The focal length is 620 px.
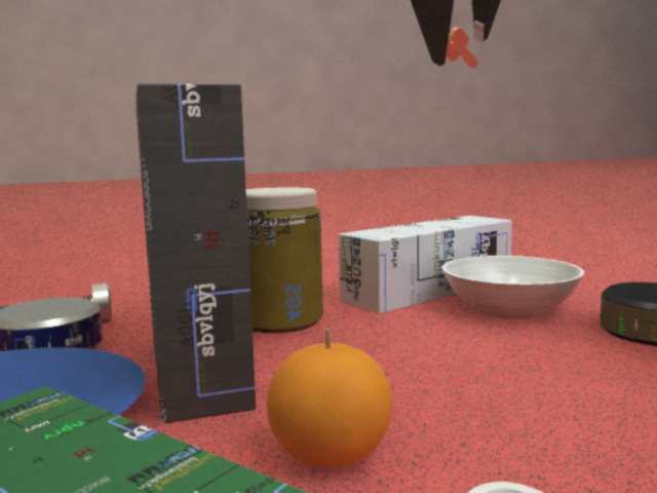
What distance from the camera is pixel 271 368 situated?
1.528 feet

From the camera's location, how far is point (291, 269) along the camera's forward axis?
536 millimetres

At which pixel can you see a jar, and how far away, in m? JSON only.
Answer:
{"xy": [284, 259], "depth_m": 0.533}

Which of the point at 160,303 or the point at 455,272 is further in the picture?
the point at 455,272

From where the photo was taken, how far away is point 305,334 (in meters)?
0.545

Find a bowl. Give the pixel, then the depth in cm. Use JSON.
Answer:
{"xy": [512, 295], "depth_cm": 54.2}

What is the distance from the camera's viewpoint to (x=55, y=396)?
250 millimetres

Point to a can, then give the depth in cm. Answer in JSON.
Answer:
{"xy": [50, 324], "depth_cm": 48.0}

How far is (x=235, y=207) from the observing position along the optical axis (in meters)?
0.369

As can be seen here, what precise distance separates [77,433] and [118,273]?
0.628 m

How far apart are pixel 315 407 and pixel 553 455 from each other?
0.136 meters

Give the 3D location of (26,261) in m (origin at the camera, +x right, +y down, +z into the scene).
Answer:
(-0.450, 0.022, 0.918)

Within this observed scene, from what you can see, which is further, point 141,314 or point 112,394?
point 141,314

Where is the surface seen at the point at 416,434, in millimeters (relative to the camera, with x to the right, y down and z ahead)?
(51, 109, 356)

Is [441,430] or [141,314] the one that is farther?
[141,314]

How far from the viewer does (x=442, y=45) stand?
18.28 inches

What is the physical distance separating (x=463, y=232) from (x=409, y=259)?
83 millimetres

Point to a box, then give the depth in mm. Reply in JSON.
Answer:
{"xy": [197, 248], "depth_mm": 366}

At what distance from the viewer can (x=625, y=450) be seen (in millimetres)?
334

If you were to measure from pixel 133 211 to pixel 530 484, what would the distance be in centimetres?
140.7

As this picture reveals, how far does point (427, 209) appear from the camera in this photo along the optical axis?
1459 mm
